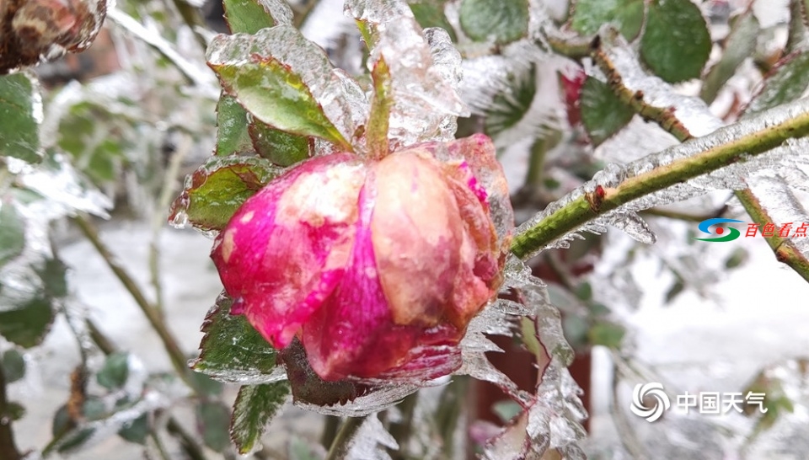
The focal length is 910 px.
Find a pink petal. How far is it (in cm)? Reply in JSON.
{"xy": [291, 245], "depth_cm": 15.8}
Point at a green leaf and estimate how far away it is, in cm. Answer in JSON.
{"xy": [275, 80], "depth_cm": 17.2}
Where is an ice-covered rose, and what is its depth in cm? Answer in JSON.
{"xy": [373, 256], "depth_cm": 15.2}
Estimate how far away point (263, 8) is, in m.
0.19
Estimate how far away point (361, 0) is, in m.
0.18
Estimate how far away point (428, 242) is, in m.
0.15
